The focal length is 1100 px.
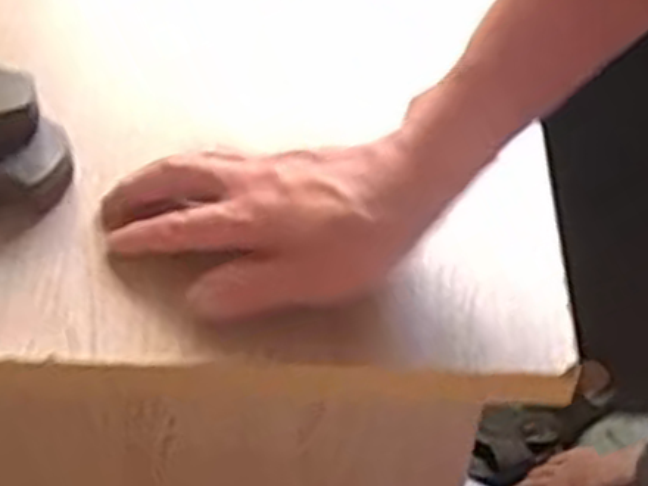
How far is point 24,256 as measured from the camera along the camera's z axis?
540 mm

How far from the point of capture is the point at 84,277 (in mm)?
532

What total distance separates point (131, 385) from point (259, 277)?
8.0cm

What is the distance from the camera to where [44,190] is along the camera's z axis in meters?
0.550

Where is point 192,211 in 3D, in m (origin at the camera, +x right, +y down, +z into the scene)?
(-0.061, -0.015, 0.520)

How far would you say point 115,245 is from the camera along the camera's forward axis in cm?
53.9

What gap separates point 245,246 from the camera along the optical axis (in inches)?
20.15

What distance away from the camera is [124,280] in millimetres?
533

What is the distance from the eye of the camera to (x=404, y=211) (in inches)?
19.23

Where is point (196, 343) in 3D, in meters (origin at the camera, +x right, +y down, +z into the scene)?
(-0.057, 0.045, 0.504)

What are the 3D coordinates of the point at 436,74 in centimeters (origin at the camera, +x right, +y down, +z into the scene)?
(11.2, -16.7, 107.9)

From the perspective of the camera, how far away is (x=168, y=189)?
1.757 ft

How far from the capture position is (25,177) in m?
0.548

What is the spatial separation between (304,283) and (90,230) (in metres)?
0.119

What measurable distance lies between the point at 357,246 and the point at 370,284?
2.1 cm
